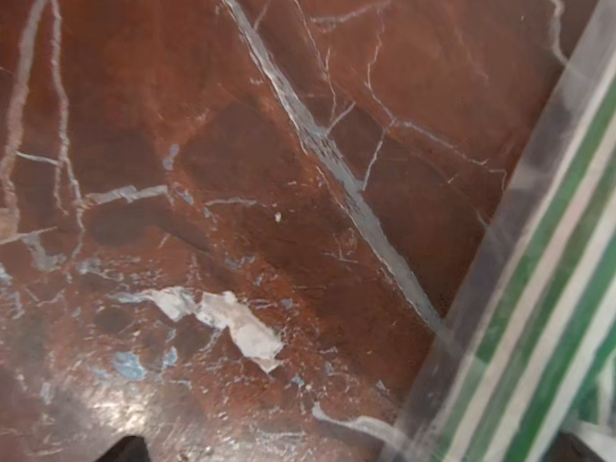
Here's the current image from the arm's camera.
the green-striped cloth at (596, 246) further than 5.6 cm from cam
Yes

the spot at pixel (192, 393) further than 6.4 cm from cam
Yes

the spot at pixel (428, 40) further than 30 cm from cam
No

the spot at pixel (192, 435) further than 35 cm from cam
No

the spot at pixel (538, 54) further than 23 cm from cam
No

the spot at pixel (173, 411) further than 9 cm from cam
Yes

